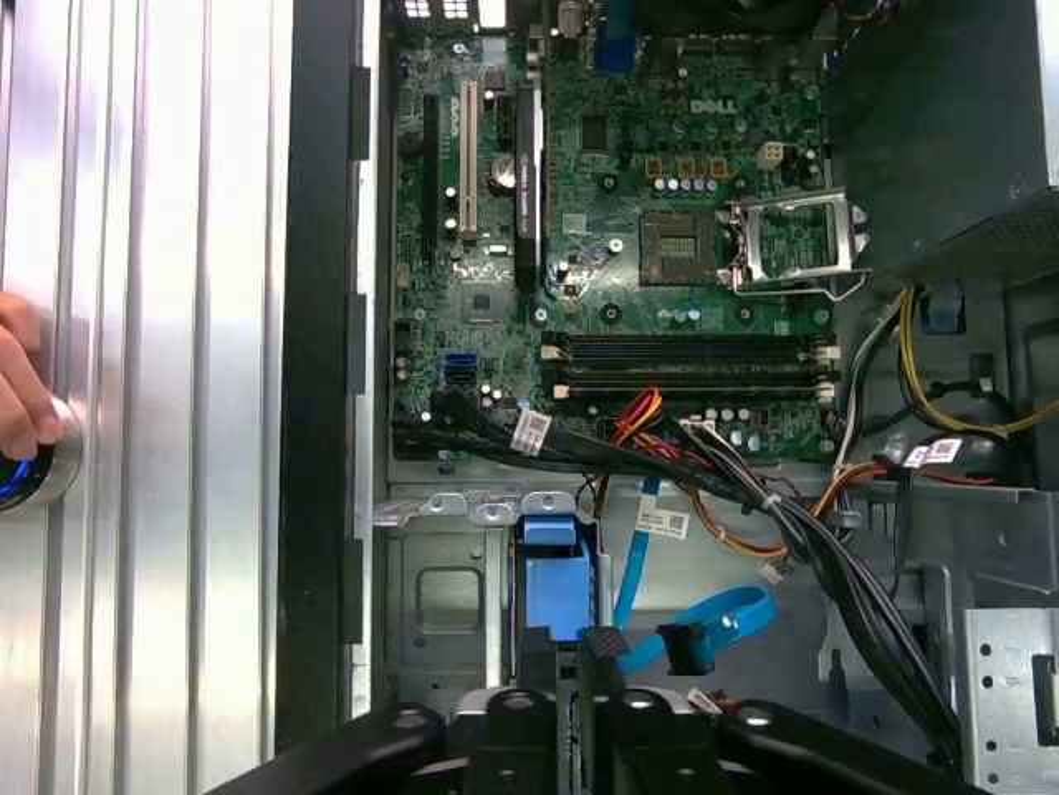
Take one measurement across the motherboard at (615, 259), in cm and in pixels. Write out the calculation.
Actual size ≈ 20.5 cm
Edges: (612, 421), (620, 65)
Size in pixels = √((620 − 612)² + (421 − 65)²) = 356 px
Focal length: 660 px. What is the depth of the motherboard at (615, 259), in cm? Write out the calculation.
Depth = focal length × actual size / size in pixels = 660 × 20.5 / 356 = 38.0 cm
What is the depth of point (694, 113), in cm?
37.3
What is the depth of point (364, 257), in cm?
20.9
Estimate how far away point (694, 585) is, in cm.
36.7
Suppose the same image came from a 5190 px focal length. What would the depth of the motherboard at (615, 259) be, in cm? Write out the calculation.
Depth = focal length × actual size / size in pixels = 5190 × 20.5 / 356 = 298.9 cm
